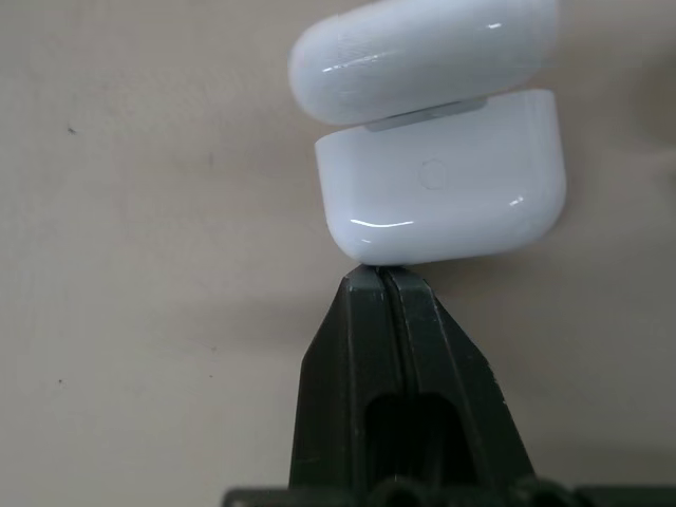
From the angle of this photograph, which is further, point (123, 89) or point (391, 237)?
point (123, 89)

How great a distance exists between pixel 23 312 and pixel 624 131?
16.1 centimetres

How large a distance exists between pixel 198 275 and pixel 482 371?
2.90 inches

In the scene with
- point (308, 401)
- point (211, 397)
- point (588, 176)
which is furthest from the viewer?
point (211, 397)

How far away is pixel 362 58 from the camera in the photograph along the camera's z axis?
6.6 cm

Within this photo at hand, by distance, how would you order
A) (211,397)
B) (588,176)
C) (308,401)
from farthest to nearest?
(211,397), (588,176), (308,401)

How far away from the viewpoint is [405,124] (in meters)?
0.078

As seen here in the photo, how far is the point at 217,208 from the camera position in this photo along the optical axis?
10.5cm

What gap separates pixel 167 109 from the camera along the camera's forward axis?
108mm

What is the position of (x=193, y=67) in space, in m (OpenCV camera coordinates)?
(-0.037, -0.048, 0.105)

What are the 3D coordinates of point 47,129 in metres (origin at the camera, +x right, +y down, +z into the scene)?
(-0.084, -0.036, 0.118)

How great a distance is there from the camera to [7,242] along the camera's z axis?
0.403 feet

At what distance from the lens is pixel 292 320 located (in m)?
0.100

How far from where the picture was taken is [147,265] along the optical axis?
4.37 inches

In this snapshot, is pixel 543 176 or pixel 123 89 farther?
pixel 123 89

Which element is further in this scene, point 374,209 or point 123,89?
point 123,89

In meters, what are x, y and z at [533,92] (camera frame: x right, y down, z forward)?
(0.035, -0.030, 0.075)

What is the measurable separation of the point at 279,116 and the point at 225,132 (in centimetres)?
1.5

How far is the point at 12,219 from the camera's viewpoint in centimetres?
12.2

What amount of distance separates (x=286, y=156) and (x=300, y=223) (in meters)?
0.016

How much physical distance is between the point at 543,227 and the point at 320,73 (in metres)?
0.048

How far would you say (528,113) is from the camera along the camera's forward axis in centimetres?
7.4
